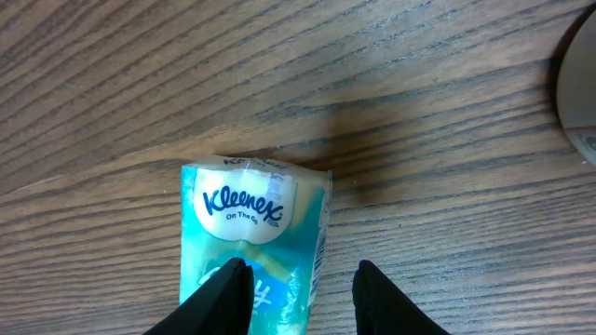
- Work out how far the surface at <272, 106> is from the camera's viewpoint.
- About 4.7 in
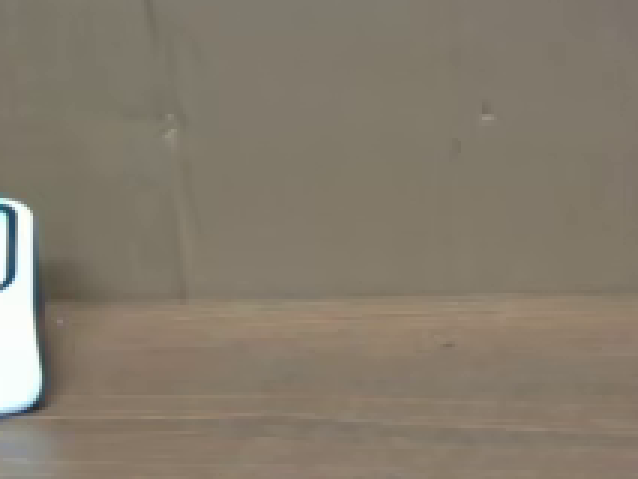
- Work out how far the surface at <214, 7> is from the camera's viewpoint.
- About 23.2 in
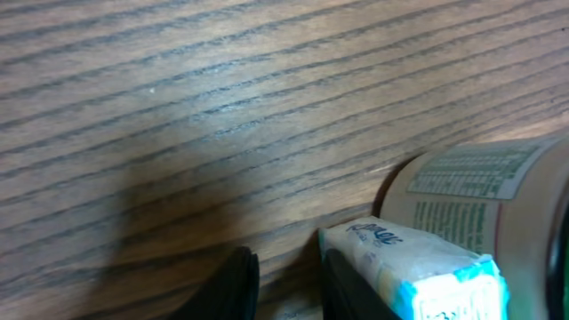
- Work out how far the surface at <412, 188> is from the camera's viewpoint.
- About 3.9 in
